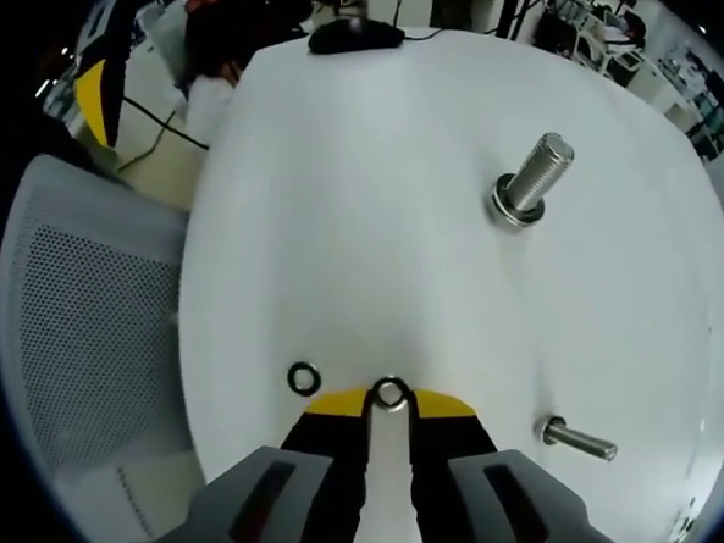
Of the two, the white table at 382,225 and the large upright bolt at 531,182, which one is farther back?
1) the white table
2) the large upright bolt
1)
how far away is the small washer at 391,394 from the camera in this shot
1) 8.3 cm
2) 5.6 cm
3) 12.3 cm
3)
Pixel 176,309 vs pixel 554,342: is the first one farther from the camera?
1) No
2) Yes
2)
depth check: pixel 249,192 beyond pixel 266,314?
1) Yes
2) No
1)
